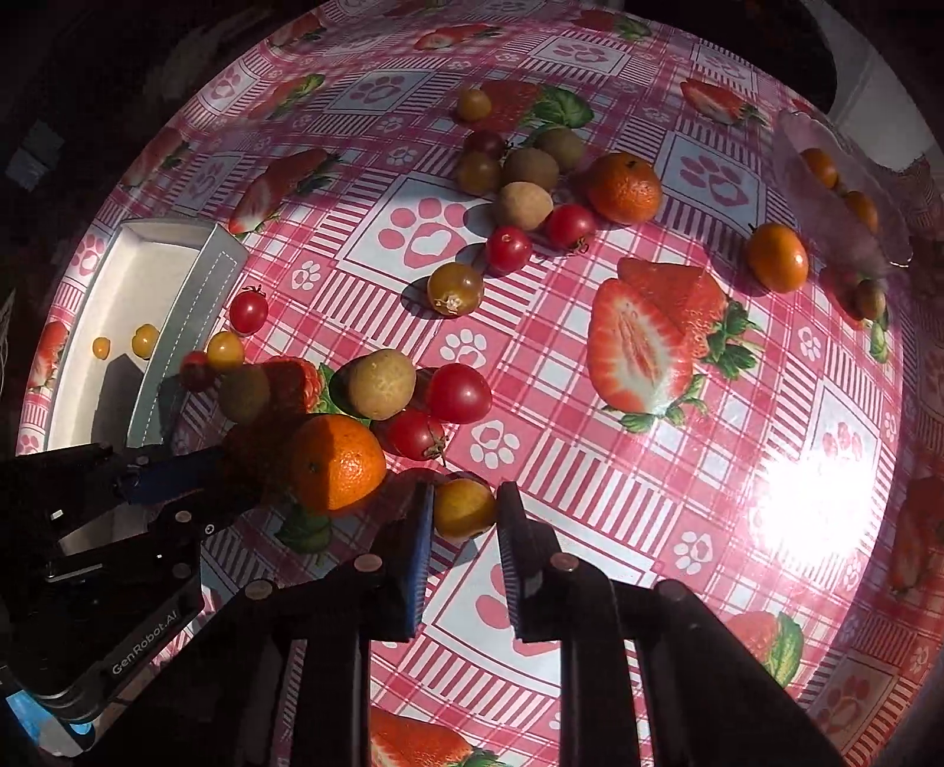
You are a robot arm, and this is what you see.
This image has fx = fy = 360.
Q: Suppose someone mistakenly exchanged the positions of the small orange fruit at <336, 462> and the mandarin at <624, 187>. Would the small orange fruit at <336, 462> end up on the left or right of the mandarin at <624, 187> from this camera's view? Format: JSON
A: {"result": "right"}
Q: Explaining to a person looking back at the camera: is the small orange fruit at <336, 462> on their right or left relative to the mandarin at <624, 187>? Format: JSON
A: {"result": "right"}
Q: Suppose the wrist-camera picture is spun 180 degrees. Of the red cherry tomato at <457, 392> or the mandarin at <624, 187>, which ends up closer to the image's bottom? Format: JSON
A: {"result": "the mandarin"}
